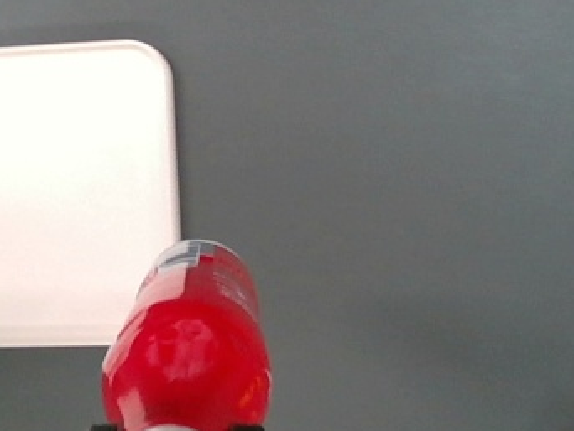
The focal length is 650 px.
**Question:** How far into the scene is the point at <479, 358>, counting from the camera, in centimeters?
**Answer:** Its depth is about 58.9 cm.

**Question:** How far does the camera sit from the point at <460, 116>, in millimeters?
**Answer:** Somewhere near 567 mm.

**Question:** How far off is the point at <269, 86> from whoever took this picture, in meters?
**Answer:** Depth: 0.555 m.

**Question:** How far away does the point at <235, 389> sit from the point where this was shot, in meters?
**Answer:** The point at <235, 389> sits about 0.163 m away.

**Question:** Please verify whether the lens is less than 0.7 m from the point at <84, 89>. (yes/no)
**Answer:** Yes

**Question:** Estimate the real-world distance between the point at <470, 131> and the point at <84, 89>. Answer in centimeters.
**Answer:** That's roughly 33.0 cm.

